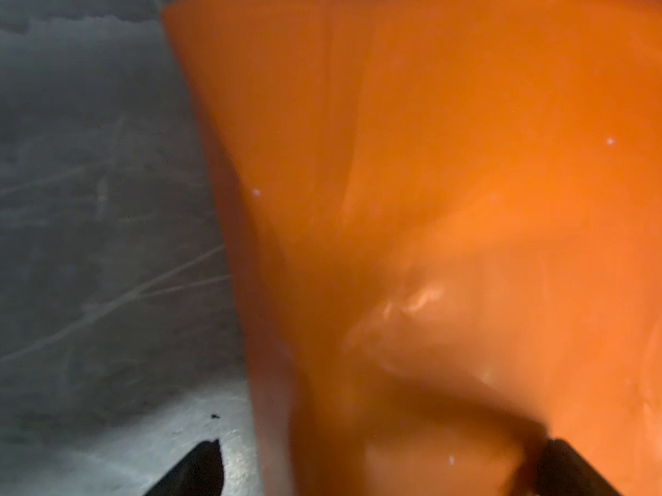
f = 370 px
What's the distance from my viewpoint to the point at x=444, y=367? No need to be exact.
7 centimeters.
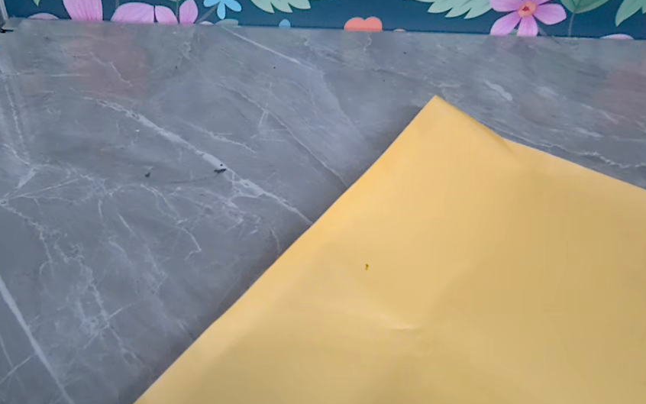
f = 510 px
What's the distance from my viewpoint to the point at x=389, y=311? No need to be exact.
24 centimeters.
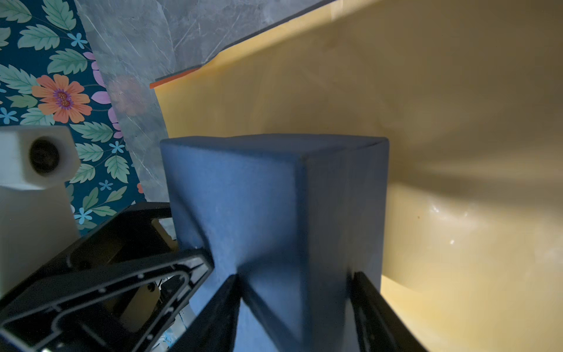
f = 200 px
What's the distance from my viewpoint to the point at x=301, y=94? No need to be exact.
15 centimeters.
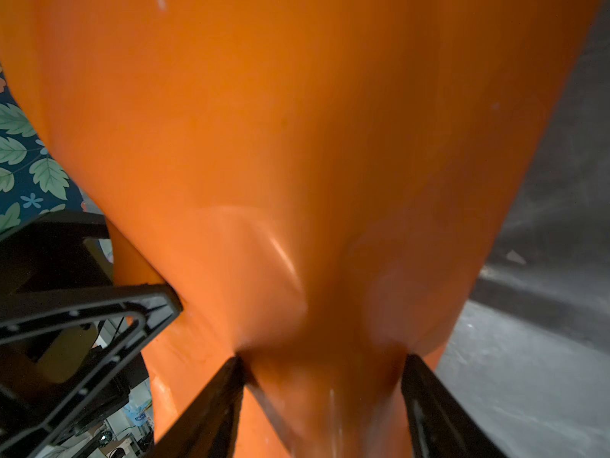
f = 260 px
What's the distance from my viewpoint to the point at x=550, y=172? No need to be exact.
7 centimeters.
